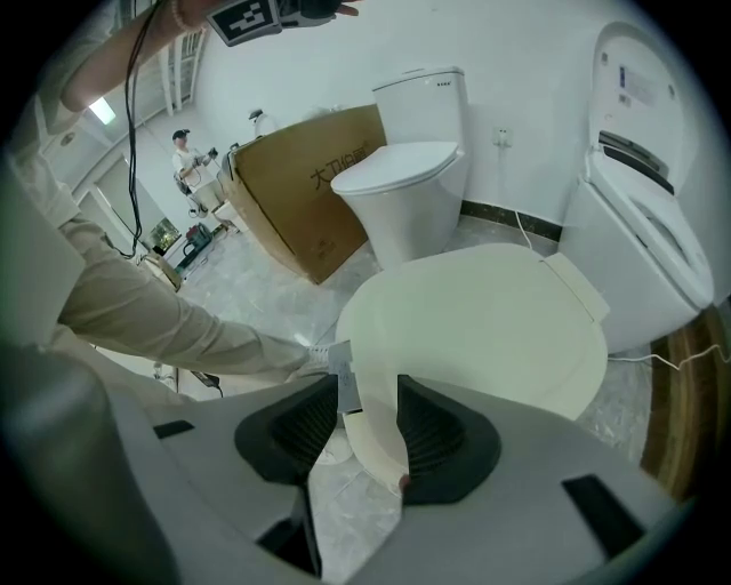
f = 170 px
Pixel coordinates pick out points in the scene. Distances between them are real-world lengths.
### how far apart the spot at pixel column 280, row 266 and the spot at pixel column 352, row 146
Straight line: 30.6 inches.

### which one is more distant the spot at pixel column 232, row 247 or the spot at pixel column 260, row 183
The spot at pixel column 232, row 247.

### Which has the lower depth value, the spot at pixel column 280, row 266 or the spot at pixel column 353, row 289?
The spot at pixel column 353, row 289 is closer.

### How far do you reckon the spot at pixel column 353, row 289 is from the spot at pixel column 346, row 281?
My estimate is 2.5 inches.

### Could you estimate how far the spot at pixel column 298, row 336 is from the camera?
Estimated at 26.1 inches.

